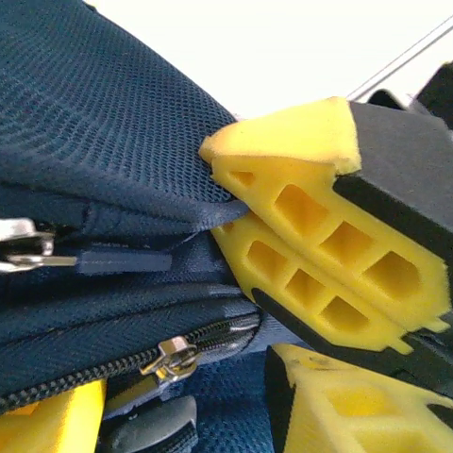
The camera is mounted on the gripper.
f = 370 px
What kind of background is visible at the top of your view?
The background at the top is a plain, bright white surface.
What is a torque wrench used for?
A torque wrench is used to tighten a bolt or nut to a specific torque.
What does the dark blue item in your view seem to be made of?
It seems to be made of woven and mesh fabric.
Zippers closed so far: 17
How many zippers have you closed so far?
You have closed 17 zippers so far.
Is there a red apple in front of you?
No, there isn't.
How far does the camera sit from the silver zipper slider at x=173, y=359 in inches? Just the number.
3.4
